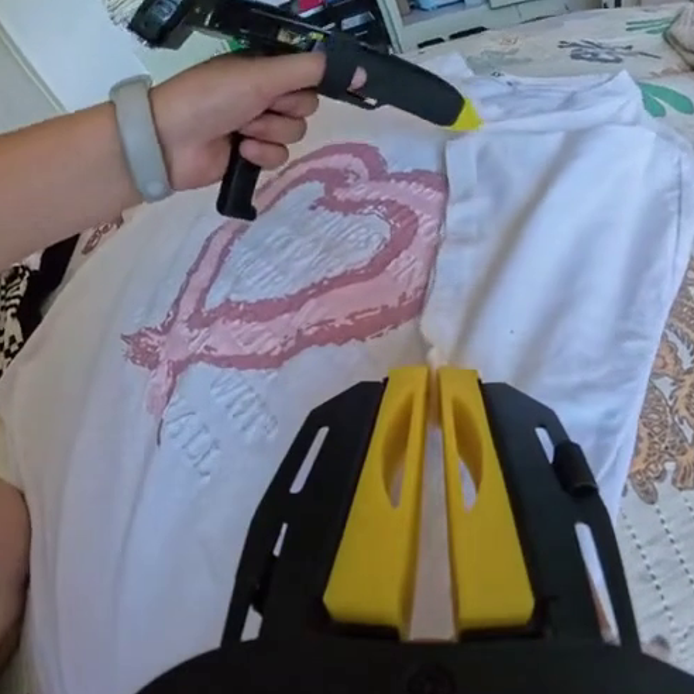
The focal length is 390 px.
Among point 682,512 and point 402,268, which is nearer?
point 682,512

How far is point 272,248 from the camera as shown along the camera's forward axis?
31.1 cm

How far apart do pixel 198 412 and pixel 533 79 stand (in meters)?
0.415

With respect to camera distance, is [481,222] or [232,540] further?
[481,222]

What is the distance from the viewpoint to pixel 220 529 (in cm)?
19.4

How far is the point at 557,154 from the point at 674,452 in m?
0.218

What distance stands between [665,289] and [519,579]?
0.185 meters

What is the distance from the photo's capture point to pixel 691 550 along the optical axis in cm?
10.0

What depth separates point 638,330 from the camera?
0.509ft

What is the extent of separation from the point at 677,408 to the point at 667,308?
2.22 inches

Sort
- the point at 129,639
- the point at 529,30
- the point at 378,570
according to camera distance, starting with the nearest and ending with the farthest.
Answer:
1. the point at 378,570
2. the point at 129,639
3. the point at 529,30

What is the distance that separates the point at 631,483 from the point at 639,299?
0.095 meters

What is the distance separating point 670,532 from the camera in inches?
4.28

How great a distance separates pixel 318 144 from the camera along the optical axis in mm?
401

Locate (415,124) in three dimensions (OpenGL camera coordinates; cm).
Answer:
(5.7, 21.4, -34.7)

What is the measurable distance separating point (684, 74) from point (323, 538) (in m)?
0.502

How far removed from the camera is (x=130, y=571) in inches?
8.03

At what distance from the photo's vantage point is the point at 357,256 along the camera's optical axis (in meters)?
0.266

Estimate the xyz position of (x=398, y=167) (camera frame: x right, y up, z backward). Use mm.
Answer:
(38, 150, -311)

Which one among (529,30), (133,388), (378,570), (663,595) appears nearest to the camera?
(378,570)

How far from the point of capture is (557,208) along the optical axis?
20.9 centimetres

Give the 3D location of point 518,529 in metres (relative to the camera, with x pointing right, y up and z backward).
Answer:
(0.031, -0.034, -0.063)

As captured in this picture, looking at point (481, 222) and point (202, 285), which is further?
point (202, 285)
